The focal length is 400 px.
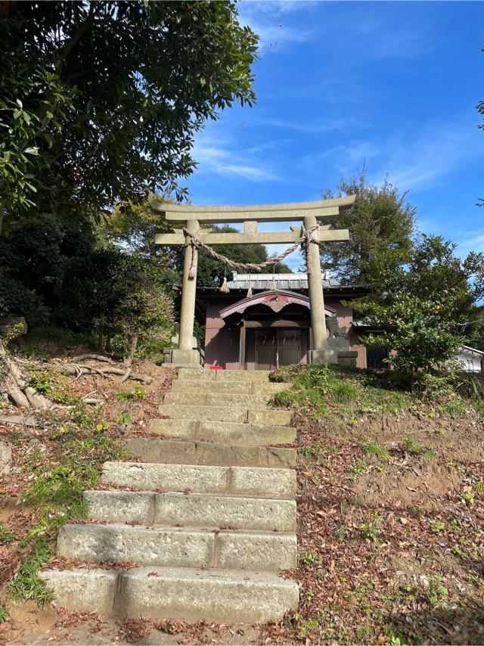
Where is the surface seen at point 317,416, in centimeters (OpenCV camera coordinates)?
(111, 138, 596)

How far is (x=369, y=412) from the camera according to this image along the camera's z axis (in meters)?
6.02

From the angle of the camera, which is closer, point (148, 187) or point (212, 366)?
point (148, 187)

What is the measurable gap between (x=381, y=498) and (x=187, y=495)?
2.09m

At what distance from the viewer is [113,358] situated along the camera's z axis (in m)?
8.44

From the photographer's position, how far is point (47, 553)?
11.3 feet

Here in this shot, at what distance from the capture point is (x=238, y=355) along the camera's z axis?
1798 cm

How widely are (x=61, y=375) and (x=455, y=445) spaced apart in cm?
587

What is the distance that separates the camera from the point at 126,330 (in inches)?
320

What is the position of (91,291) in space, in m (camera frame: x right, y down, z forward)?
(-3.03, -0.63, 8.13)

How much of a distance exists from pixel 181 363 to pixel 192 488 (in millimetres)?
5283

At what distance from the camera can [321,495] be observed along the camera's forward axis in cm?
435

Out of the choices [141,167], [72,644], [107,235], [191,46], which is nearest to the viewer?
[72,644]

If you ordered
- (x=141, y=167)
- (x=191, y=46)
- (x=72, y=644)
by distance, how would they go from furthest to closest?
1. (x=141, y=167)
2. (x=191, y=46)
3. (x=72, y=644)

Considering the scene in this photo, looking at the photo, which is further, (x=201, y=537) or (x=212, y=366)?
(x=212, y=366)

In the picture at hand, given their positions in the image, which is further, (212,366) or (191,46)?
(212,366)

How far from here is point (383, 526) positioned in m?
3.93

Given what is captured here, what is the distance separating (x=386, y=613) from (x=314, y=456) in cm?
204

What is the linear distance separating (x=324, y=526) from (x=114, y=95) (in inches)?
267

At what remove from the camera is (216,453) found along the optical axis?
4.88m

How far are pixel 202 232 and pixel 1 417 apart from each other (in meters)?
6.79

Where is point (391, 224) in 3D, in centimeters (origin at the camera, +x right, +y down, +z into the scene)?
(950, -628, 2573)

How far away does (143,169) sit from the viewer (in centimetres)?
766
